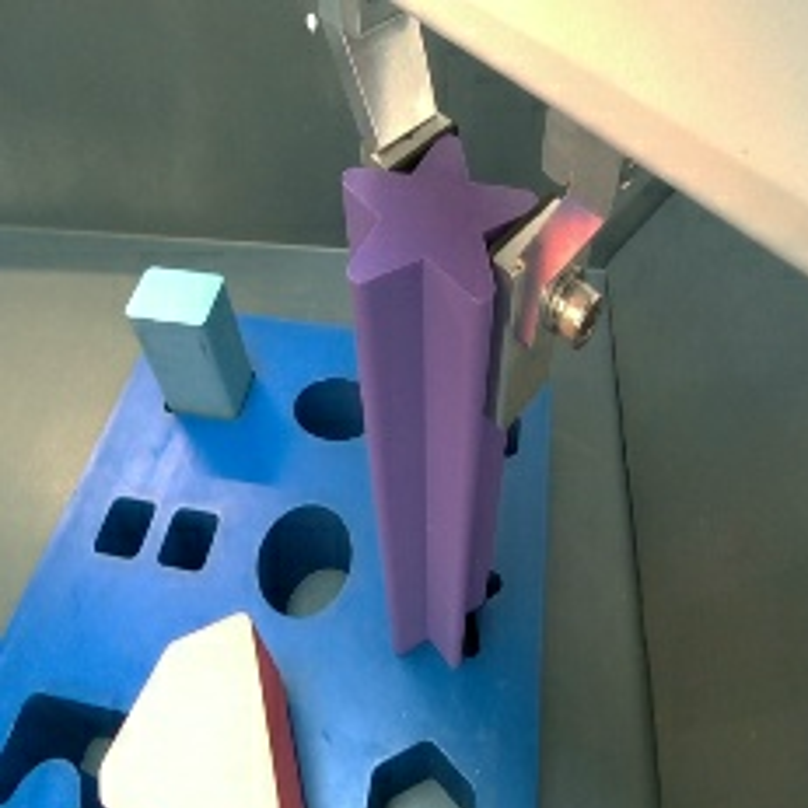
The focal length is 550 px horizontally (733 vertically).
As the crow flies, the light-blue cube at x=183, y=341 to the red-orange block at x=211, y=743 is 0.146 m.
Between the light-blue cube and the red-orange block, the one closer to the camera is the red-orange block.
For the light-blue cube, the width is 0.041 m.
